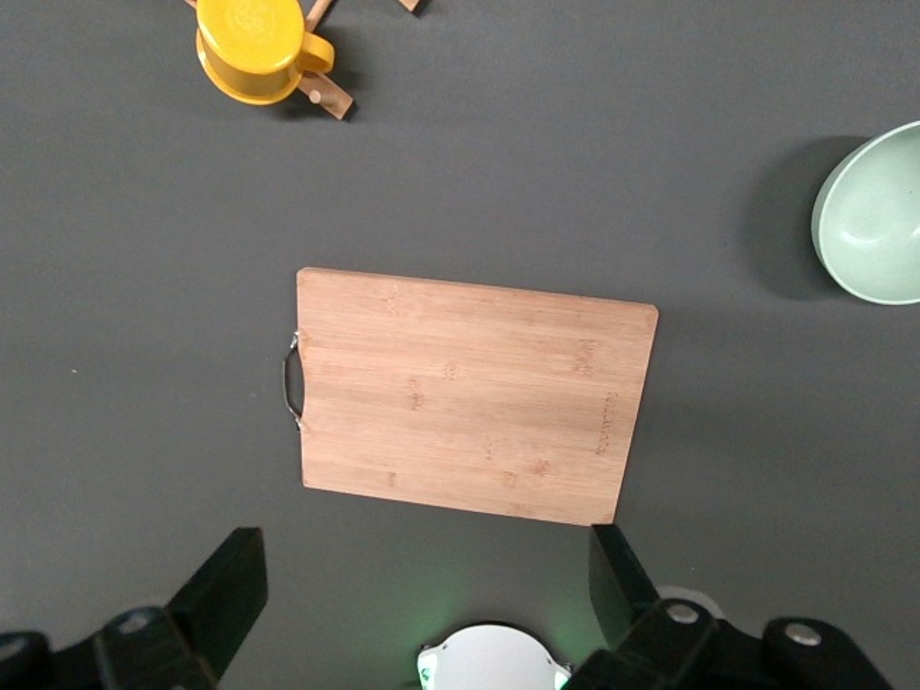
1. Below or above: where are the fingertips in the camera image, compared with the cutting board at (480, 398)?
below
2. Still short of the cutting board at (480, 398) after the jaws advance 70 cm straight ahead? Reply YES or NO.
NO
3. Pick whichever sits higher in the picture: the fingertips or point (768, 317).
point (768, 317)
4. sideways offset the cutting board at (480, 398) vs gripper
26 mm right
